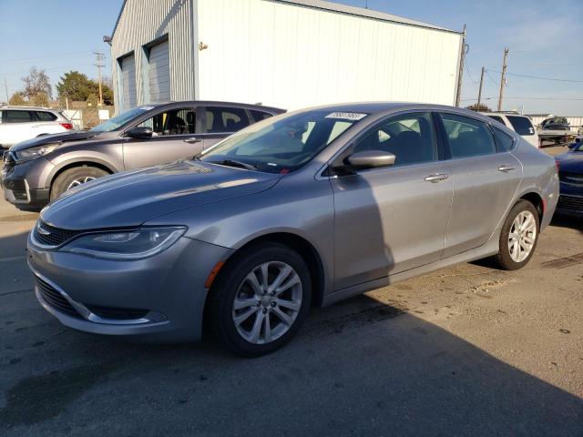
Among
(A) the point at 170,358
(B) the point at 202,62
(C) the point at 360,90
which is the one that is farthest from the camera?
(C) the point at 360,90

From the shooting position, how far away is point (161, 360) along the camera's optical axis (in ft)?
9.39

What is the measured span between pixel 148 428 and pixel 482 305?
9.12ft

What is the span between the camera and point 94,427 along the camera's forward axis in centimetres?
223

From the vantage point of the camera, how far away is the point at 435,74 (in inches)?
757

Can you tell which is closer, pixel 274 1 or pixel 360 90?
pixel 274 1

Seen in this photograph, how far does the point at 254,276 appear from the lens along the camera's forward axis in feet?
9.11

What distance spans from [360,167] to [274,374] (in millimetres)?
1477

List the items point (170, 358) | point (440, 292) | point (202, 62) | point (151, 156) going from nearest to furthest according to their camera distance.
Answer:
point (170, 358), point (440, 292), point (151, 156), point (202, 62)

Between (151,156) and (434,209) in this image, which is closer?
(434,209)

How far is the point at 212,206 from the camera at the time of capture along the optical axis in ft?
8.68

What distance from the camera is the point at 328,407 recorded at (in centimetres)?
243

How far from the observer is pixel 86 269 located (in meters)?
2.47

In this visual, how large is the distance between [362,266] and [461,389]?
1.01 meters

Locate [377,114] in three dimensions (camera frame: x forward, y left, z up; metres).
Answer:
(3.53, -0.66, 0.80)

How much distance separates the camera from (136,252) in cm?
247

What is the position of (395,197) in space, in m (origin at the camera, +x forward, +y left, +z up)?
(3.38, -0.76, 0.16)

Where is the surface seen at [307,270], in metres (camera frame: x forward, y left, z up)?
(3.00, -0.10, -0.34)

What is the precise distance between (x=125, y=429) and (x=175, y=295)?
689 mm

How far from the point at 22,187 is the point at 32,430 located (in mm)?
4717

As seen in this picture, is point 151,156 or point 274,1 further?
point 274,1

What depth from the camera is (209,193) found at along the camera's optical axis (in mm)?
2773

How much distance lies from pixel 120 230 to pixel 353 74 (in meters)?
15.9
